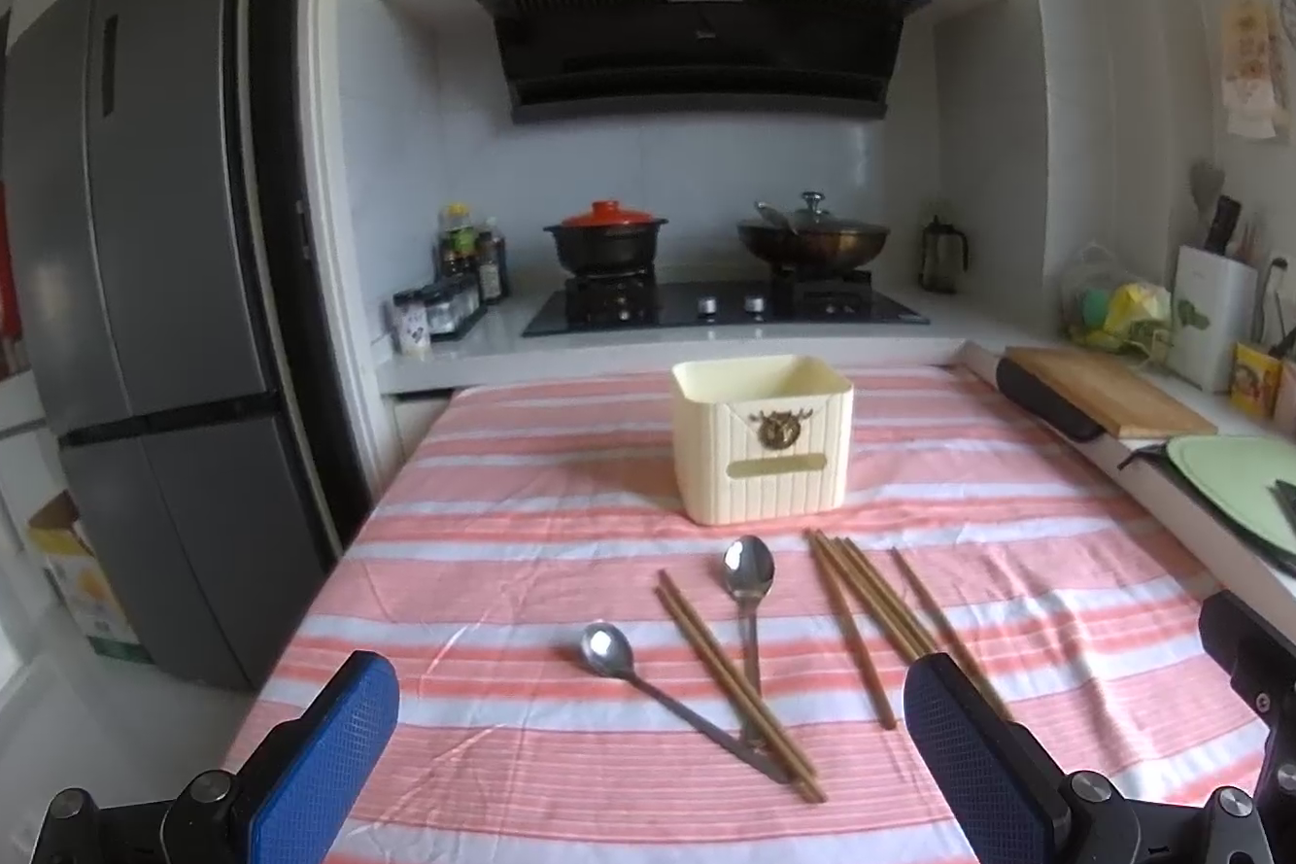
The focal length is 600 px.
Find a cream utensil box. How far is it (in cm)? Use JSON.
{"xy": [760, 428], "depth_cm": 51.6}
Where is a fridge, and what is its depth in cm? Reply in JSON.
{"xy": [177, 340], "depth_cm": 82.8}
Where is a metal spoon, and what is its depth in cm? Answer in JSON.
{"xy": [603, 647], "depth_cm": 40.3}
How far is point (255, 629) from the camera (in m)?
1.130
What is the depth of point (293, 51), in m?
0.603
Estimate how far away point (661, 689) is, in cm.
38.9
